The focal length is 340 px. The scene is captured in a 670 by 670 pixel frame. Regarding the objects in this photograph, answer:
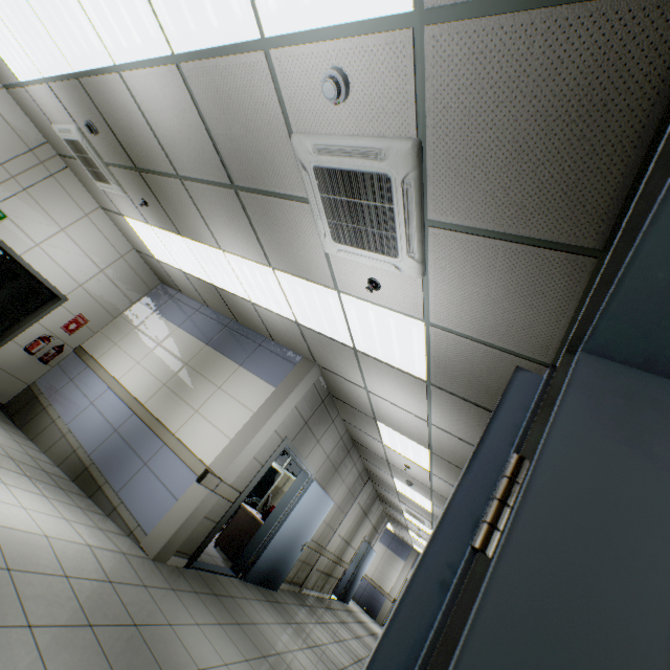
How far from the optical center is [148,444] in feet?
17.1

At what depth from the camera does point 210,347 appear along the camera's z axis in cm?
629

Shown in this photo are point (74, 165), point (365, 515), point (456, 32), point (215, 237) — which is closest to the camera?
point (456, 32)

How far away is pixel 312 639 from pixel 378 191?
24.5 ft

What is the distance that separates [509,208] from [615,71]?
0.65 meters

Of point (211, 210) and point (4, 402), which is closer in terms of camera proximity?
point (211, 210)

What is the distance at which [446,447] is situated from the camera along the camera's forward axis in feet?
15.3

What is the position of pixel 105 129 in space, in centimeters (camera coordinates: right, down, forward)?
(-278, -249, 405)

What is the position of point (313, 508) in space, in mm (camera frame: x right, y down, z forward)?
(-450, 3634, 7027)

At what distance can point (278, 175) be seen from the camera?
274cm

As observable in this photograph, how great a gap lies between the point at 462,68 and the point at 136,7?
2450 millimetres

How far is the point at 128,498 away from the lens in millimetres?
4695

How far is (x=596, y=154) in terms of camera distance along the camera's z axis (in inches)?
55.9

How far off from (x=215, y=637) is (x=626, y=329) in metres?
4.82

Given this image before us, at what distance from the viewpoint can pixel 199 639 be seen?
3363mm

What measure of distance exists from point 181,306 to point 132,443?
311 cm

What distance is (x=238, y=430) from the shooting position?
16.4ft

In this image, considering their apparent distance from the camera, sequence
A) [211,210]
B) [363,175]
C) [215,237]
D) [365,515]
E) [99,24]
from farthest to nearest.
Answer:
[365,515]
[215,237]
[211,210]
[99,24]
[363,175]

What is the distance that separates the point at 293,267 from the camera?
367 cm

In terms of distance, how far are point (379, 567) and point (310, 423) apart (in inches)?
534

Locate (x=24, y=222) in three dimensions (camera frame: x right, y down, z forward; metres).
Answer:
(-5.42, -1.96, 5.85)

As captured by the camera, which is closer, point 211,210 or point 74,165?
point 211,210

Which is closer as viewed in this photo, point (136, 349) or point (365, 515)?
point (136, 349)
